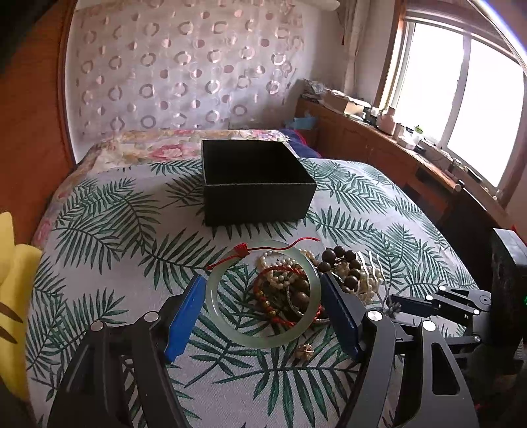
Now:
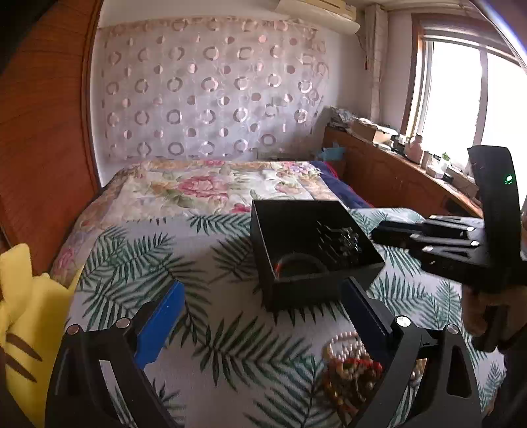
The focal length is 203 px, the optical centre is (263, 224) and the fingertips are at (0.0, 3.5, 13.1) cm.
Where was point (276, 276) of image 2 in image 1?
[207, 183]
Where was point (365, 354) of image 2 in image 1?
[297, 264]
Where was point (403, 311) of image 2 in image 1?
[346, 239]
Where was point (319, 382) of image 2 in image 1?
[251, 291]
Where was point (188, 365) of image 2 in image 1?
[134, 272]
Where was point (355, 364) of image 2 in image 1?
[286, 272]
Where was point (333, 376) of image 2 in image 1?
[263, 284]
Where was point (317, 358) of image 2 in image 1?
[250, 268]
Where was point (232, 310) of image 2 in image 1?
[177, 227]
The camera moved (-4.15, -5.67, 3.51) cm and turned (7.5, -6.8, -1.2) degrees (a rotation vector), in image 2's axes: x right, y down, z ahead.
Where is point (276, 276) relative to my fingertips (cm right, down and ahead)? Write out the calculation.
In image 1: (207, 183)
Lens distortion: small
Without the rotation = (207, 183) rotated by (-7.5, 6.8, 1.2) degrees = (234, 210)
Parallax in y = 210 - 276 = -66 px
Pixels from centre = 210 - 224 = -14 px
Depth = (focal length · move down - pixels from centre · move ahead) / parallax = (203 · (-5.67) - (-14) · 3.51) / (-66) = (-1151.01 - (-49.14)) / (-66) = -1101.87 / (-66) = 16.7 cm
Right of the camera = (x - centre x) · depth / focal length = (276 - 263) · 16.7 / 203 = 1.1 cm
Down from the camera = (y - centre y) · depth / focal length = (276 - 224) · 16.7 / 203 = 4.3 cm
Offset = (right, down, depth) - fingertips = (1.1, 4.3, 16.7) - (0.0, 3.5, 13.1) = (1.1, 0.8, 3.6) cm
Between the fingers? no
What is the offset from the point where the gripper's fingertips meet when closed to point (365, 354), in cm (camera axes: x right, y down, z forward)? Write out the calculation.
In image 1: (297, 264)
Lens distortion: too large to triangulate
Depth by eye ≈ 14.0 cm
Right of the camera ≈ 9.3 cm
Down from the camera ≈ 11.9 cm
Offset = (right, down, depth) - fingertips = (9.3, 11.9, 14.0) - (0.0, 3.5, 13.1) = (9.3, 8.4, 0.9) cm
Between the fingers? no
